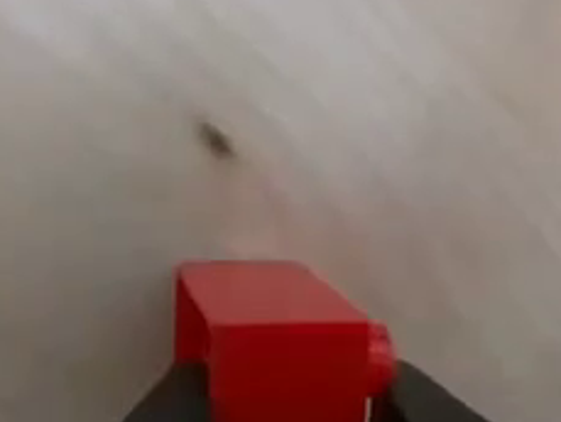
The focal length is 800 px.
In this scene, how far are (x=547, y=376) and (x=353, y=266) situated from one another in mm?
37

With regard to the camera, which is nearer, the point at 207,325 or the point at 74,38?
the point at 207,325

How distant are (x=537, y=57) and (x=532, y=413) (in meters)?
0.056

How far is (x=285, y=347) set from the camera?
89 millimetres

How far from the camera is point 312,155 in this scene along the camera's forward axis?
121 millimetres

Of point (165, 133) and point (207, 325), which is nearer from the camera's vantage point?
point (207, 325)

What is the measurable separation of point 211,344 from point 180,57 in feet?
0.155

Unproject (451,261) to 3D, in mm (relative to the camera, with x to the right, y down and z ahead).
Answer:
(26, 8, 126)

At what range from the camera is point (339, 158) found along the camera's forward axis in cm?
12.1

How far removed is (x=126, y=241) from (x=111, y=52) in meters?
0.028

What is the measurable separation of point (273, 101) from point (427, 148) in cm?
2.4

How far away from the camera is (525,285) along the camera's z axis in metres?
0.128

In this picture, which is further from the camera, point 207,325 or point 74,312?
point 74,312

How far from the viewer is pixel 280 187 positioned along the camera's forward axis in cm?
12.1

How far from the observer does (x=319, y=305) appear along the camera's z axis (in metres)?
0.097

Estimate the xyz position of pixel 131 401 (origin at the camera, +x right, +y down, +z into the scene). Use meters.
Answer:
(-0.023, 0.030, 0.121)

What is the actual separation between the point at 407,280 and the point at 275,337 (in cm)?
4.2

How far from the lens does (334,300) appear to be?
3.96 inches

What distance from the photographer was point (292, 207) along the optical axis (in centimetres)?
12.1

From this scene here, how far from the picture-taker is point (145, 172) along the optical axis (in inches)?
4.63

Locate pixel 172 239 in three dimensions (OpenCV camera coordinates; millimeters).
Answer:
(-16, 4, 119)
